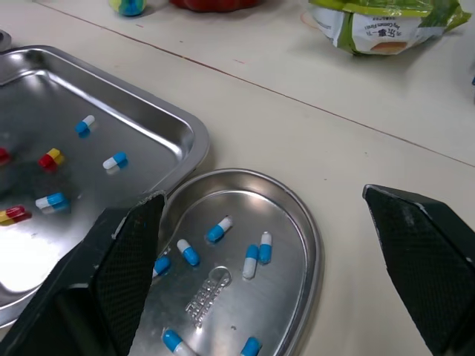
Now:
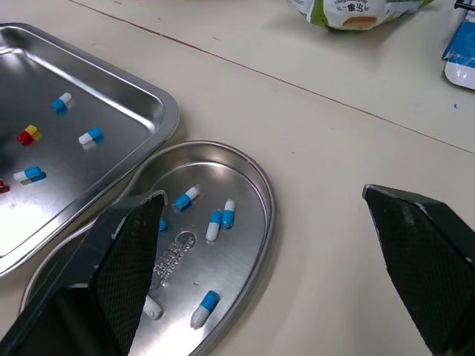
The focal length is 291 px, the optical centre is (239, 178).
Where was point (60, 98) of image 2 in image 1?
[83, 120]
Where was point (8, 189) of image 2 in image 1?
[29, 216]
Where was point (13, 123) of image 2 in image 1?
[35, 146]
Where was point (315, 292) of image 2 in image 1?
[368, 340]
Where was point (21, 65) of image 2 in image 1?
[43, 87]
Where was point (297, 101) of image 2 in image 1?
[328, 126]
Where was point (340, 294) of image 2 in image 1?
[395, 342]
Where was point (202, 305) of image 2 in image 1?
[242, 353]
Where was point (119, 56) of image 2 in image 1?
[142, 79]
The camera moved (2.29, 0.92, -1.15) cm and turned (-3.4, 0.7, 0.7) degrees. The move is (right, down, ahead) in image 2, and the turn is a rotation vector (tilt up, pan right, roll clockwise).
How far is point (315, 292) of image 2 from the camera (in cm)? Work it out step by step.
Same point in image 1: (368, 340)
Lens distortion: small
Corrected for the turn = (368, 340) rotated by (3.4, -0.7, -0.7) degrees = (362, 316)
Disparity in x = 362 - 315 = 47 px
Pixels from centre = 362 - 239 = 123 px
Depth = (focal length * move right - pixels from centre * move ahead) / disparity = (291 * 2.29 - 123 * (-1.15)) / 47 = (666.39 - (-141.45)) / 47 = 807.84 / 47 = 17.2 cm
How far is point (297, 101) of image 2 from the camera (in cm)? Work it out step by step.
Same point in image 1: (328, 126)
Lens distortion: small
Corrected for the turn = (328, 126) rotated by (3.4, -0.7, -0.7) degrees = (324, 107)
Disparity in x = 324 - 297 = 27 px
Pixels from centre = 324 - 239 = 85 px
Depth = (focal length * move right - pixels from centre * move ahead) / disparity = (291 * 2.29 - 85 * (-1.15)) / 27 = (666.39 - (-97.75)) / 27 = 764.14 / 27 = 28.3 cm
